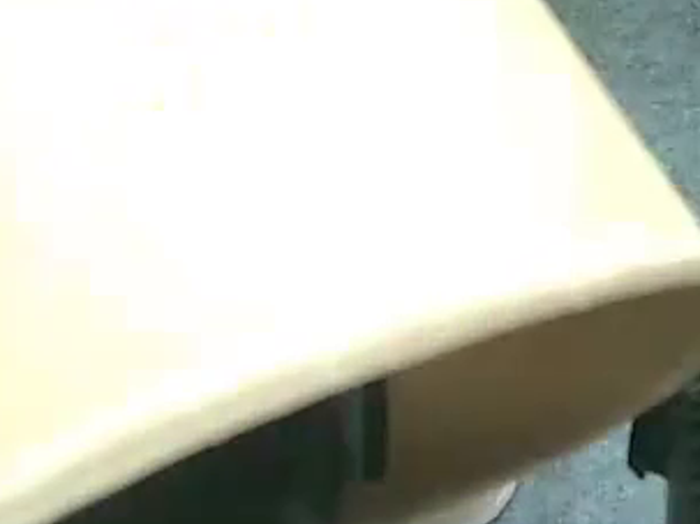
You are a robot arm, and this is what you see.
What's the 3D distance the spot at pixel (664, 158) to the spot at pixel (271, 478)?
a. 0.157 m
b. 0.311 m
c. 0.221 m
c.
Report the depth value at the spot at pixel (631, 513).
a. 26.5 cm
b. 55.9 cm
a.
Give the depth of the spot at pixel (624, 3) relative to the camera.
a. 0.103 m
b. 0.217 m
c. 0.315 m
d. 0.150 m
c.
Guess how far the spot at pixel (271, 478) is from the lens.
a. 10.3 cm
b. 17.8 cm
a.
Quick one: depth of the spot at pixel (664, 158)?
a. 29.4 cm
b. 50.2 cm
a.
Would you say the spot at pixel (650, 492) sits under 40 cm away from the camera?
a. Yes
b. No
a.
